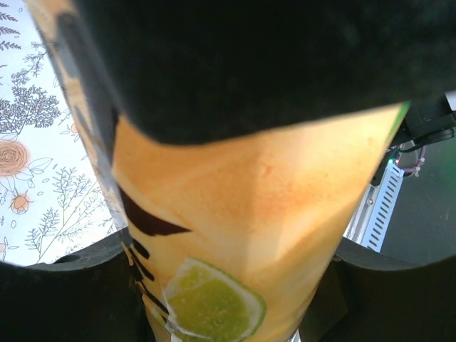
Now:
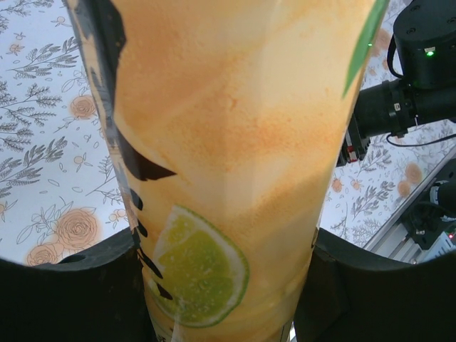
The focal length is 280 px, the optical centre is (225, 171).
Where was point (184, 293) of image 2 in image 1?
moved
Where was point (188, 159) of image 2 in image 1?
moved
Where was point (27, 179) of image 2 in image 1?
out of view
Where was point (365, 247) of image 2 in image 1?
hidden
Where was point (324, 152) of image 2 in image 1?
moved
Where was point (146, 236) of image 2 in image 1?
on the gripper
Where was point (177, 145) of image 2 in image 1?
moved
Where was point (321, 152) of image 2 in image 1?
moved
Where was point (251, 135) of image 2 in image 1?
moved
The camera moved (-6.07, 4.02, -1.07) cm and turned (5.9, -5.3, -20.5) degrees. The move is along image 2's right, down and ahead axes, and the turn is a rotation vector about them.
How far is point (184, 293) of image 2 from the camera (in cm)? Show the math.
In image 1: it moved, so can't triangulate
Estimated depth ≈ 8.2 cm
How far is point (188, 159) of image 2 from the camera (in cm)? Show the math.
In image 1: it moved, so can't triangulate
Estimated depth ≈ 6.0 cm
